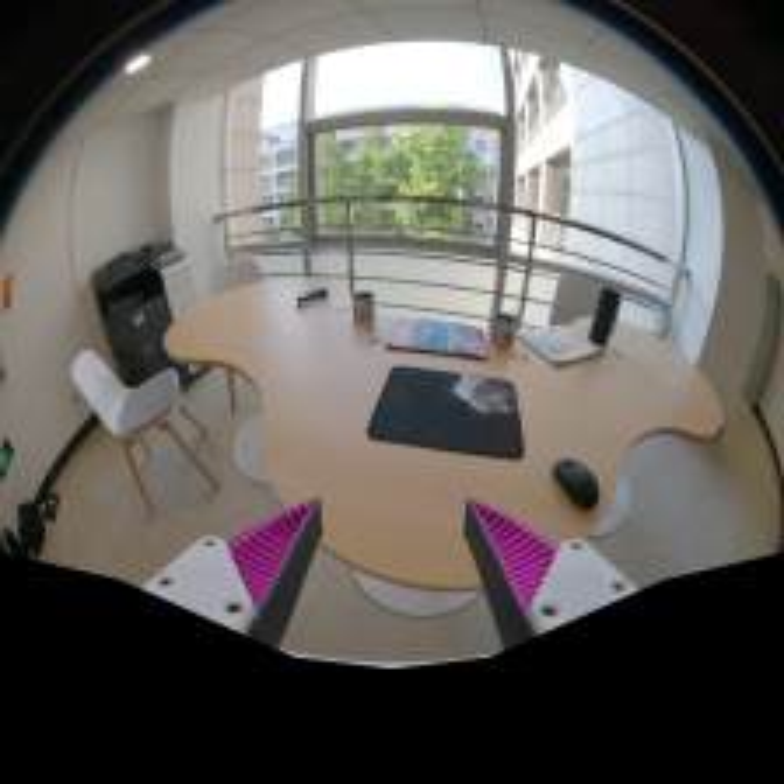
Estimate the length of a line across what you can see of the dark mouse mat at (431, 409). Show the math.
Real size ≈ 30.6 cm
Edge pixels: (375, 402), (521, 421)
Size in pixels = √((521 − 375)² + (421 − 402)²) = 147 px
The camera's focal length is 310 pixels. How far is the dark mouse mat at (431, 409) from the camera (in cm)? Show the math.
Distance from the camera = focal length × real size ÷ size in pixels = 310 × 30.6 ÷ 147 = 64.5 cm
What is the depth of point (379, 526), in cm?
41.3
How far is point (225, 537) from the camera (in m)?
1.064
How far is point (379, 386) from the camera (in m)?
0.687
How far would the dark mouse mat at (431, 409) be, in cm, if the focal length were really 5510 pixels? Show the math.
Distance from the camera = focal length × real size ÷ size in pixels = 5510 × 30.6 ÷ 147 = 1147.0 cm
